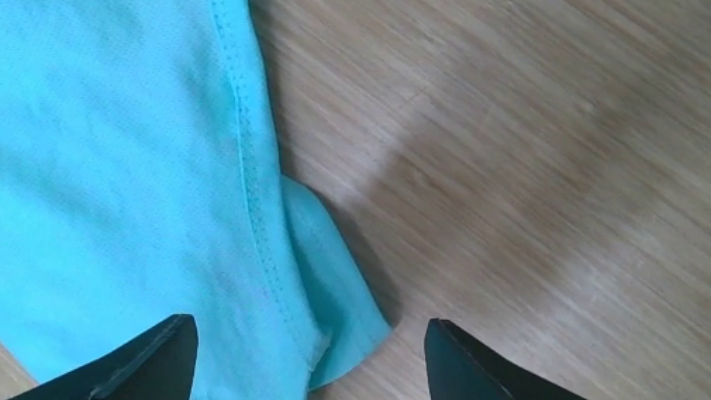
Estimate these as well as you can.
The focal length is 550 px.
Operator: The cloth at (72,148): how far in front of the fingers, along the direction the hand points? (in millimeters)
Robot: Something like 85mm.
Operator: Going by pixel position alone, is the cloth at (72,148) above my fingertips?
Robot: Yes.
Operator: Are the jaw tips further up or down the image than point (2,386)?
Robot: In the image, the jaw tips appear further up.
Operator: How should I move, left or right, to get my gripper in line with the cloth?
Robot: Should be left.
